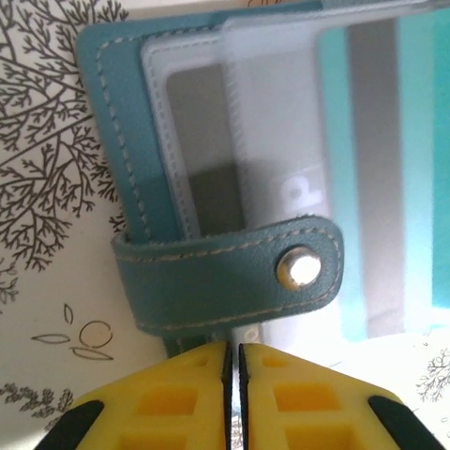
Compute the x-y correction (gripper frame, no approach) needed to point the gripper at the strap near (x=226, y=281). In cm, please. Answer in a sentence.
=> Correction is 0.2 cm to the left and 3.0 cm up.
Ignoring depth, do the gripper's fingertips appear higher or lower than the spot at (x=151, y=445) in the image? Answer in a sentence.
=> In the image, the gripper's fingertips appear higher than the spot at (x=151, y=445).
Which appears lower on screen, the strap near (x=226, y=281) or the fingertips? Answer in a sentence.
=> In the image, the fingertips appear lower than the strap near (x=226, y=281).
